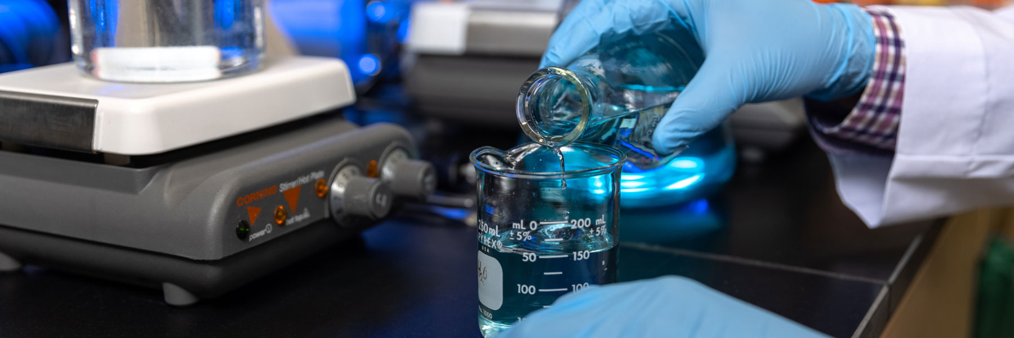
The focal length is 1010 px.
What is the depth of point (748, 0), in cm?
57.0
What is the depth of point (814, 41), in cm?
57.7
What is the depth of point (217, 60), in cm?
57.9
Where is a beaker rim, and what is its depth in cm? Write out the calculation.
Location: (552, 174)
Edge pixels: (472, 164), (625, 163)
Apparent span = √((625 - 472)² + (164 - 163)²) = 153 px
Actual span ≈ 6.9 cm
Depth = focal length × actual span / apparent span = 1010 × 6.9 / 153 = 45.5 cm
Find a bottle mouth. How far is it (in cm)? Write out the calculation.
Location: (550, 101)
Edge pixels: (550, 146), (556, 67)
Apparent span = √((556 - 550)² + (146 - 67)²) = 79 px
Actual span ≈ 3.7 cm
Depth = focal length × actual span / apparent span = 1010 × 3.7 / 79 = 47.3 cm
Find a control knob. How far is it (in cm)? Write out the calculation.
Location: (358, 195)
Edge pixels: (329, 189), (390, 204)
Apparent span = √((390 - 329)² + (204 - 189)²) = 63 px
Actual span ≈ 3.5 cm
Depth = focal length × actual span / apparent span = 1010 × 3.5 / 63 = 56.1 cm
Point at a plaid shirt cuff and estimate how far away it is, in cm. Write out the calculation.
Location: (877, 92)
Edge pixels: (864, 145), (893, 16)
Apparent span = √((893 - 864)² + (145 - 16)²) = 132 px
Actual span ≈ 8.1 cm
Depth = focal length × actual span / apparent span = 1010 × 8.1 / 132 = 62.0 cm
